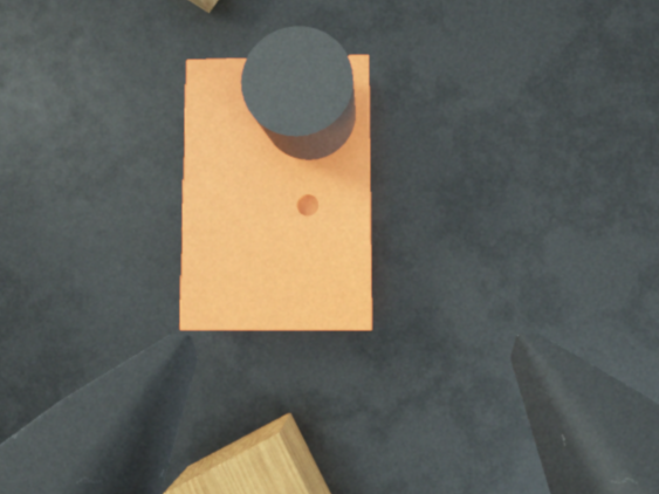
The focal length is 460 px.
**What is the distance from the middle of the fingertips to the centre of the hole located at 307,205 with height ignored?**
5.4 cm.

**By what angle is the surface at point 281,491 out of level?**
0 deg.

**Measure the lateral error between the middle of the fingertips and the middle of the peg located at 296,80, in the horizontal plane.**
9.4 cm.

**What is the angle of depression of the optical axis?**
84 deg.

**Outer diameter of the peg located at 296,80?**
4.3 cm.

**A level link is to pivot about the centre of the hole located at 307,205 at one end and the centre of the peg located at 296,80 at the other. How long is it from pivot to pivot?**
4.2 cm.

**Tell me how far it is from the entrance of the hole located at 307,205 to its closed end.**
0.3 cm.

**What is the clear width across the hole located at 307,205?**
1.0 cm.

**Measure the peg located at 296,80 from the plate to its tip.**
3.8 cm.

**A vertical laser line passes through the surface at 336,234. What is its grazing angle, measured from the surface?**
90 deg.

